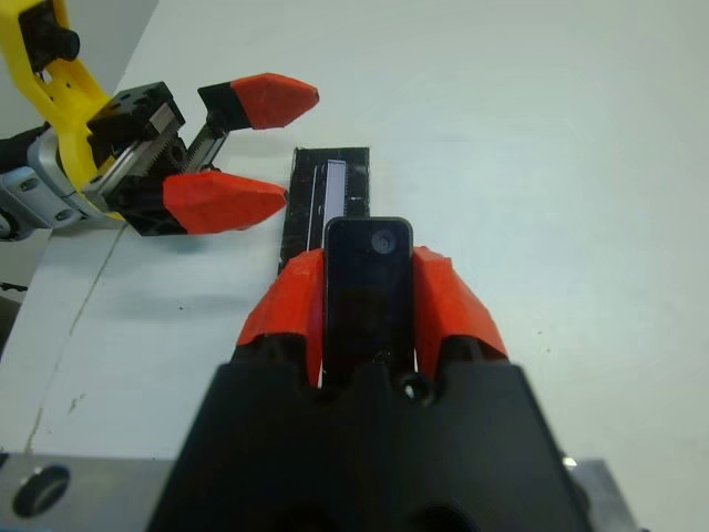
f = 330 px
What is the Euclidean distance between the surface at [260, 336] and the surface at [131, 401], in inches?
6.4
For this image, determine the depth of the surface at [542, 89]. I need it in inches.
11.3
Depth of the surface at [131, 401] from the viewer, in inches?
7.3
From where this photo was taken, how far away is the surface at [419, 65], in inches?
12.2
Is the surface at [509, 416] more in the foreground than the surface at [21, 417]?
yes
